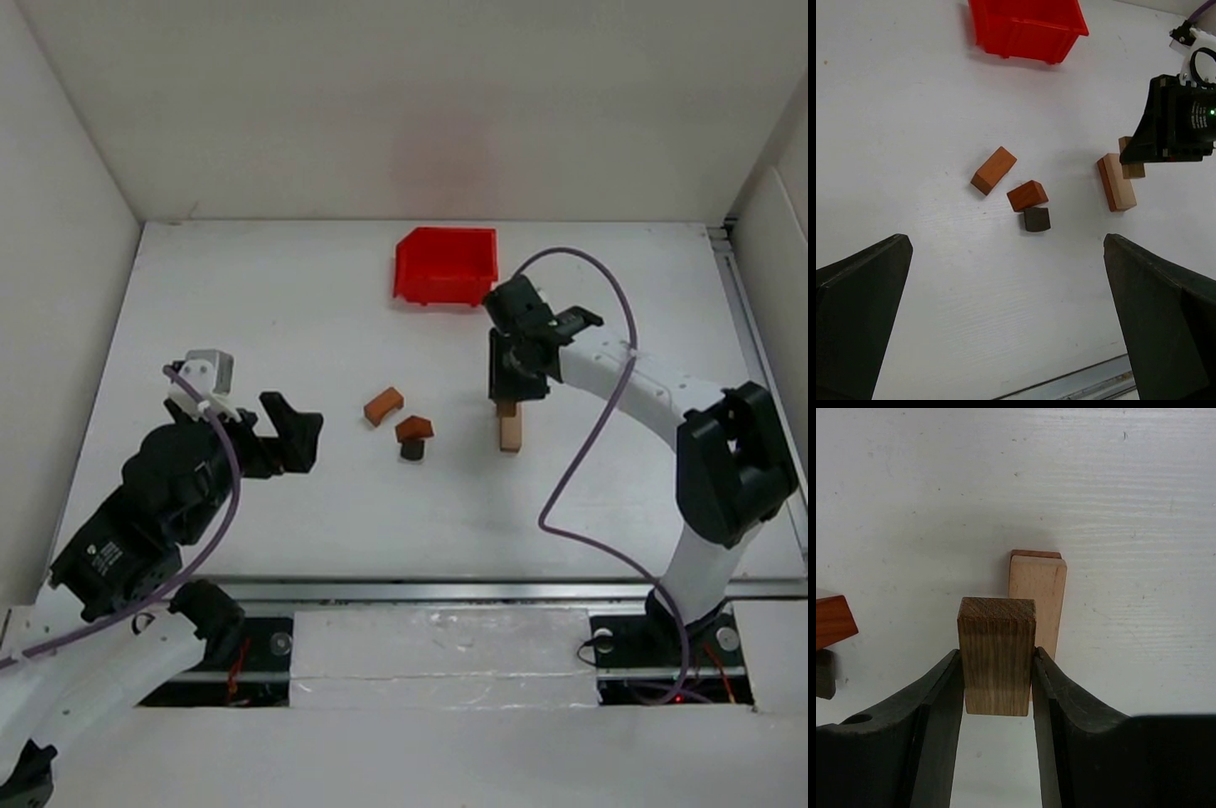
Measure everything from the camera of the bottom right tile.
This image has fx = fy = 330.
Depth of pixel (1159,423) from the viewer?
1. 28 cm
2. 17 cm
3. 44 cm
2. 17 cm

Depth of the medium-brown wood block seen at (996,655) from the viewer?
1. 6 cm
2. 1 cm
3. 3 cm
4. 13 cm
4. 13 cm

Depth of pixel (1031,641) from the viewer?
1. 25 cm
2. 13 cm
3. 47 cm
2. 13 cm

Depth of pixel (1081,580) from the viewer?
1. 21 cm
2. 37 cm
1. 21 cm

Depth of pixel (1066,490) from the viewer?
1. 27 cm
2. 19 cm
2. 19 cm

